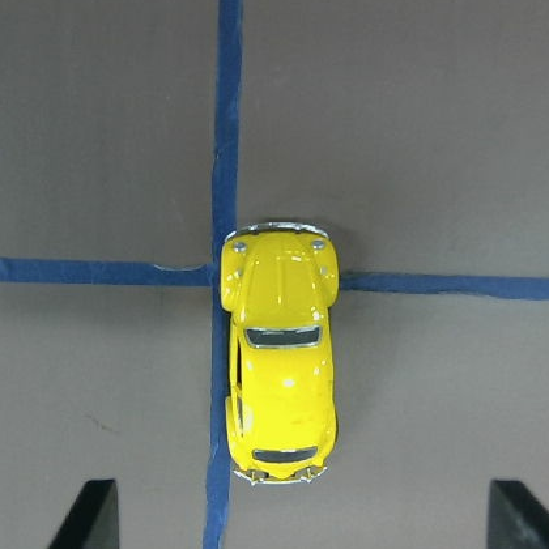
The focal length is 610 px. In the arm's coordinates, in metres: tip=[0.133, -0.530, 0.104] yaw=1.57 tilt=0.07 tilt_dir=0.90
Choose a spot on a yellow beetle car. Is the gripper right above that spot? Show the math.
Yellow beetle car: pixel (279, 275)
Spot straight below the gripper: (274, 394)
Offset right in the image ≈ 0.003 m
Offset up in the image ≈ 0.046 m
Image right, in the arm's axes = (cos(yaw), sin(yaw)) = (cos(1.57), sin(1.57)) = (0.001, 1.000)
Image up, in the arm's axes = (-sin(yaw), cos(yaw)) = (-1.000, 0.001)
Move = offset right · image right + offset up · image up = 0.003 · (0.001, 1.000) + 0.046 · (-1.000, 0.001) = (-0.046, 0.003) m
New position = tip + move = (0.133, -0.530) + (-0.046, 0.003) = (0.087, -0.527) m
Length of the move = √((-0.046)² + 0.003²) = 0.046 m
Lined up (within 0.02 m)? 0.046 ≥ 0.02, so no
